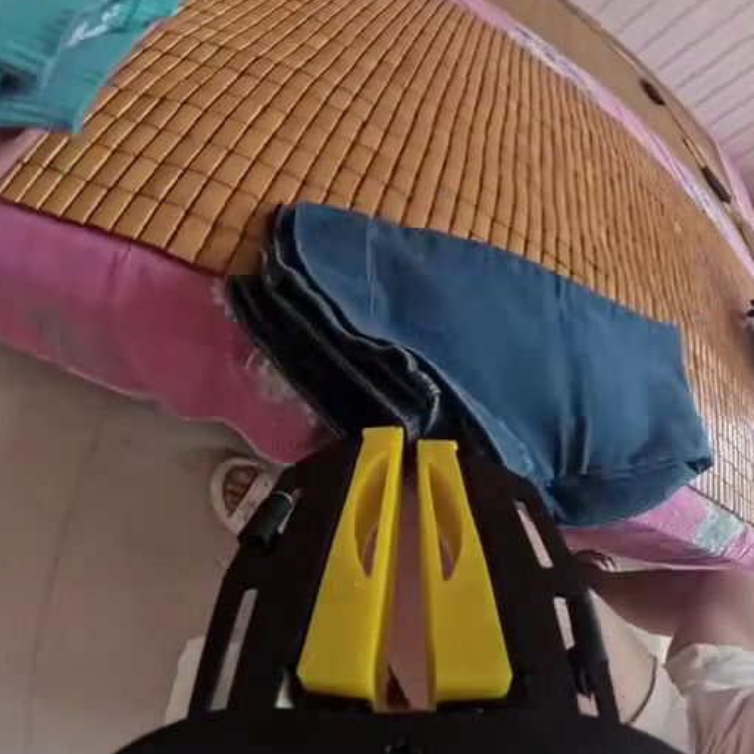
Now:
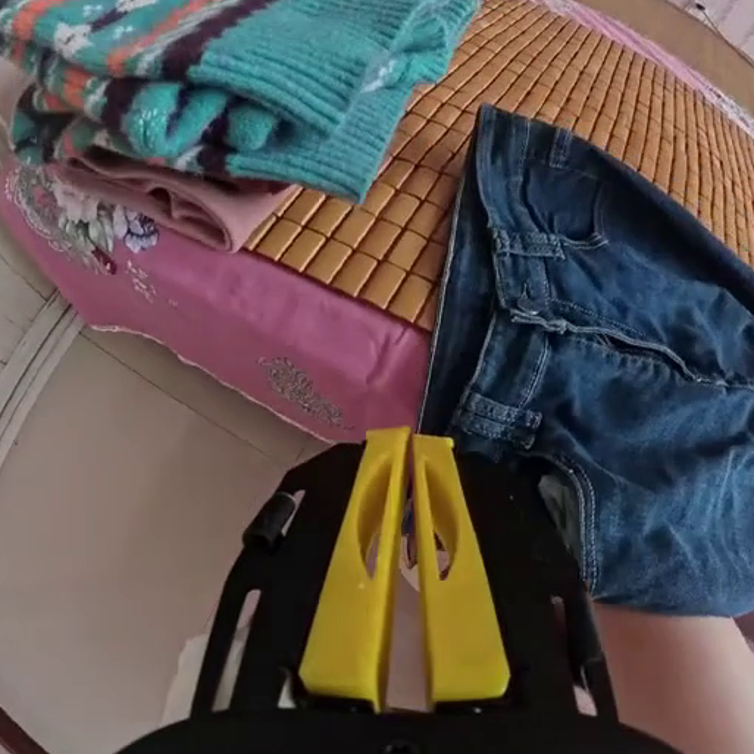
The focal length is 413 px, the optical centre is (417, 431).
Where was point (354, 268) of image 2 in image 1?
[85, 198]
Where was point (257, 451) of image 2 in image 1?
[61, 422]
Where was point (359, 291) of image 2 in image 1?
[87, 218]
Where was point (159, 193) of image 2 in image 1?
out of view
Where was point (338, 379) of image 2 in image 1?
[78, 307]
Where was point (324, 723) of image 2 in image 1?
on the gripper
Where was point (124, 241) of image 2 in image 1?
out of view
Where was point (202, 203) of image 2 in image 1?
out of view
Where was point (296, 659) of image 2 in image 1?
on the gripper
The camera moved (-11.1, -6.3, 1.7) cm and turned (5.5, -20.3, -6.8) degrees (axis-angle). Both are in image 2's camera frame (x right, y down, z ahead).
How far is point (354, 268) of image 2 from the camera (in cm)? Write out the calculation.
Match in image 1: (85, 198)
Lens distortion: too large to triangulate
Depth by eye ≈ 36.5 cm
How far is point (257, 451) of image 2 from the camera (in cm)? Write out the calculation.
Match in image 1: (61, 422)
Lens distortion: too large to triangulate
Depth by eye ≈ 91.7 cm
